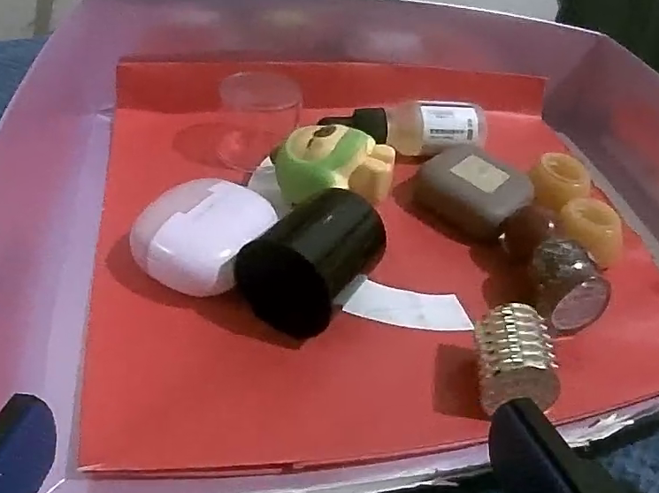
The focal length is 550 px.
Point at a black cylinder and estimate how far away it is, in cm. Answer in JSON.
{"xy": [310, 264], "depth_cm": 16.4}
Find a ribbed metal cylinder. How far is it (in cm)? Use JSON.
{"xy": [517, 370], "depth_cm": 14.7}
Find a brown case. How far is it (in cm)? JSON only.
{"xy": [473, 191], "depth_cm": 22.3}
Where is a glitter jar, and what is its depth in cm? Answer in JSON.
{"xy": [570, 282], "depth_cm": 17.6}
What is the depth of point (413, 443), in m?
0.151
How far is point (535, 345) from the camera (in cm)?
15.1
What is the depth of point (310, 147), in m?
0.210
